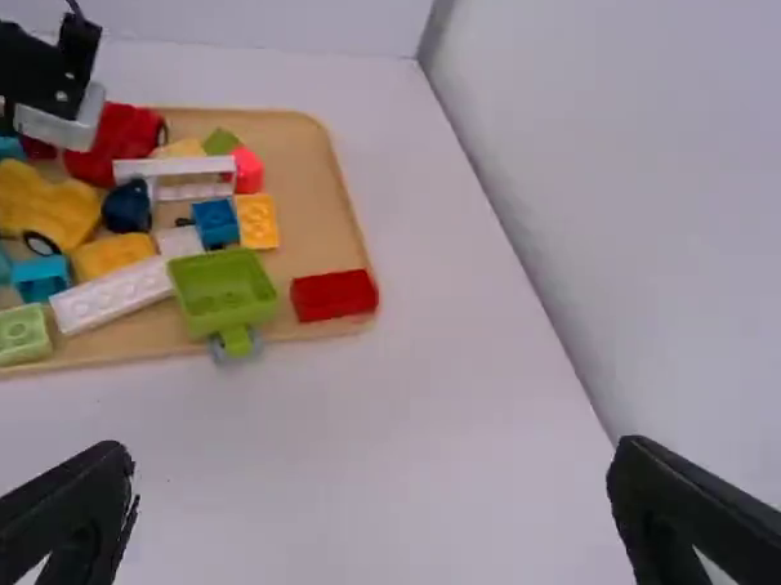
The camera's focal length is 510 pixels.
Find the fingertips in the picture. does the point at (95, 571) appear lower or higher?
Lower
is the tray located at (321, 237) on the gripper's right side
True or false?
False
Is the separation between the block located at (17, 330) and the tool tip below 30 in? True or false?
True
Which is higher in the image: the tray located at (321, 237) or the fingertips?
The tray located at (321, 237)
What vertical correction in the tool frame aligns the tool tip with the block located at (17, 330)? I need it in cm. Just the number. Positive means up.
-10.3
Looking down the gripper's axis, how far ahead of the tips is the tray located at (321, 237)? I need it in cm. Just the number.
36.8
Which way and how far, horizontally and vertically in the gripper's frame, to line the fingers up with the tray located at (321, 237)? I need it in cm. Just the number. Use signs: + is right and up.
-4.7, -9.5
